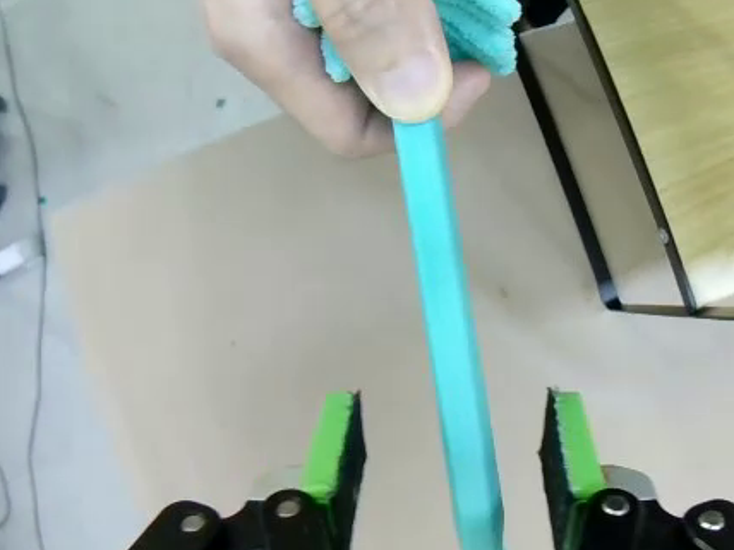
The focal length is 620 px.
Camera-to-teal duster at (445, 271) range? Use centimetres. 13.3
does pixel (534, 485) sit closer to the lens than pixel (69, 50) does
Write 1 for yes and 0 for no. 1
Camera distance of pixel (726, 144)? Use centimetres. 24.5
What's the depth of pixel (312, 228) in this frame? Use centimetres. 43.4
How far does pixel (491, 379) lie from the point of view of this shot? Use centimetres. 41.3
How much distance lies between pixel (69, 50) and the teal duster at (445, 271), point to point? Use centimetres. 169.3
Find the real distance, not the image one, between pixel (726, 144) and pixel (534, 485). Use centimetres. 26.7
